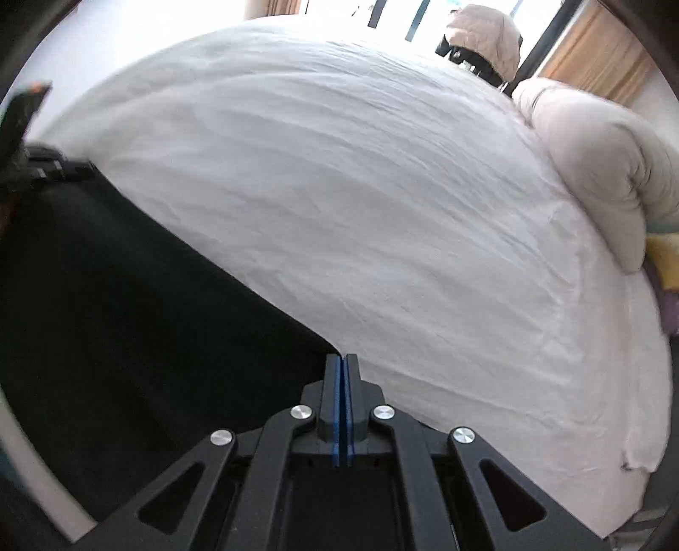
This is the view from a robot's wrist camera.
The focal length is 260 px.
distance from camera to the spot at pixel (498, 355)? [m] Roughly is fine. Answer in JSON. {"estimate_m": 0.24}
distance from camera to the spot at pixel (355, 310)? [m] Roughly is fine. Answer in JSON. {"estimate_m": 0.21}
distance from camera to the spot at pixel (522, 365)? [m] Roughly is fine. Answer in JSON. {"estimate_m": 0.24}
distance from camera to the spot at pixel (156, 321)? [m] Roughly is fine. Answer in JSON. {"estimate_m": 0.16}
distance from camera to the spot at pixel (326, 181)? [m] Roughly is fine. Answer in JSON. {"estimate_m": 0.26}
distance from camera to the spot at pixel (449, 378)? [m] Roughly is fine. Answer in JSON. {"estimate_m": 0.21}
